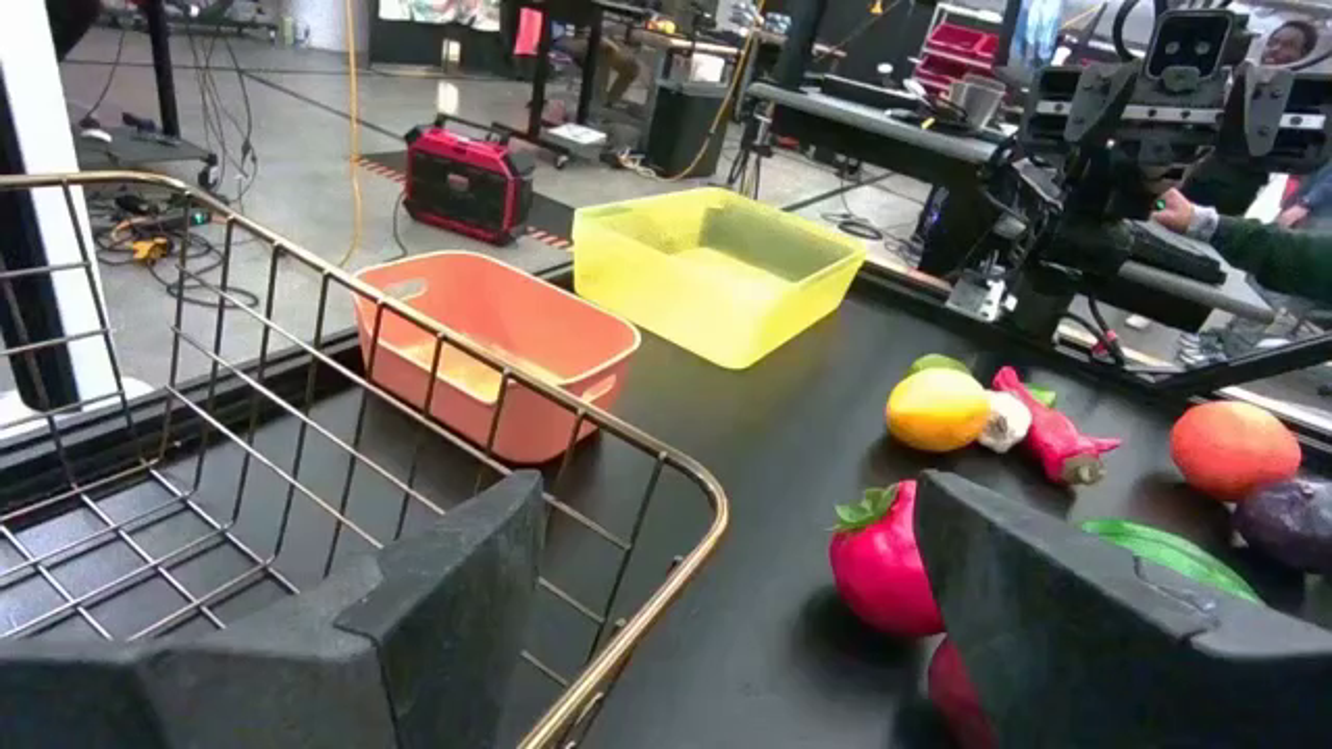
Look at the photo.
In top-left-origin pixel coordinates, is the y of the lemon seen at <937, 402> minus the y of the red fruit seen at <881, 579> negative or positive?
Negative

Printing this photo line by line beginning at the top, would the red fruit seen at <881, 579> start printing later than the lemon?
Yes

Suppose you list the objects from nearest to farthest relative to the camera. Is the red fruit seen at <881, 579> listed earlier than the lemon?
Yes

